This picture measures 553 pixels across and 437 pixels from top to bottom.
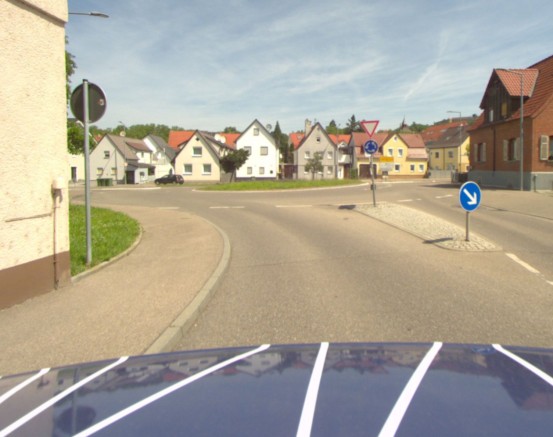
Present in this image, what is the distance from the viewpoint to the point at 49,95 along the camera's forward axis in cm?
427

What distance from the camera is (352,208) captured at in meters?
14.3

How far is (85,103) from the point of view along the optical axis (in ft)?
16.7

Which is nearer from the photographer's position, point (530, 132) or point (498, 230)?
point (498, 230)

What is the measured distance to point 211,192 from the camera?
24785 millimetres

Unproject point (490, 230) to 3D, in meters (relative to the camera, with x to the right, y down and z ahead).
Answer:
(6.13, 0.37, 8.89)

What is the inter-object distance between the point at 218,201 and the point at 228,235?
9.29 metres

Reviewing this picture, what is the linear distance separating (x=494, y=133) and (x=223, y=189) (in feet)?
68.6

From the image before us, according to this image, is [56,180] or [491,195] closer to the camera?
[56,180]

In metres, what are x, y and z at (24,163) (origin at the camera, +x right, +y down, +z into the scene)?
(-2.72, -0.64, 4.08)

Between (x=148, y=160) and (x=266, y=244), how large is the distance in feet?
173

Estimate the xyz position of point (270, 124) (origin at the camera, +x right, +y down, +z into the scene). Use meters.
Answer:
(-0.62, -15.75, 54.97)

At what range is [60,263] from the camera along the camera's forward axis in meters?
4.66

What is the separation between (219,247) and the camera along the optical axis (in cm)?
756

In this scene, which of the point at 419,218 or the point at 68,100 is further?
the point at 419,218

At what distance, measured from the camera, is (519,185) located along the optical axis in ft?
64.8

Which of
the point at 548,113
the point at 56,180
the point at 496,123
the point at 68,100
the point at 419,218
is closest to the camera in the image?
the point at 56,180

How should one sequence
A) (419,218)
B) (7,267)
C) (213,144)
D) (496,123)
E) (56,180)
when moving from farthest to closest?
(213,144)
(496,123)
(419,218)
(56,180)
(7,267)

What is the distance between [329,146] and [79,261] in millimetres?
46549

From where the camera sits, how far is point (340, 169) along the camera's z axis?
50.3 meters

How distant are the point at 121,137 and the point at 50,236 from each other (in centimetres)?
5352

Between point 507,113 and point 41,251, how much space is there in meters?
26.6

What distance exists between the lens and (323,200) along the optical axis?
17.4 meters
